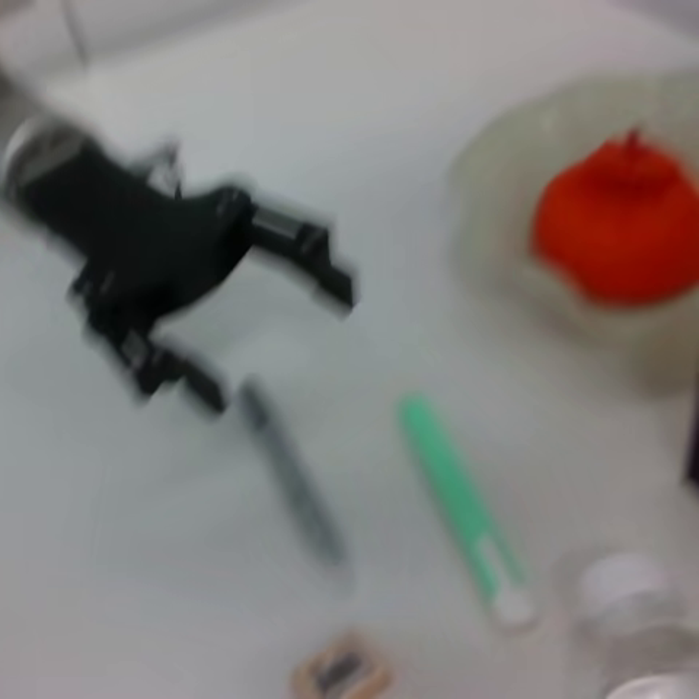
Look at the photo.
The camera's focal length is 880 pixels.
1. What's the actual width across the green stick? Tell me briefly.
About 1.8 centimeters across.
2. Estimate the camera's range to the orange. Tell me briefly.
I'd estimate 43.5 centimeters.
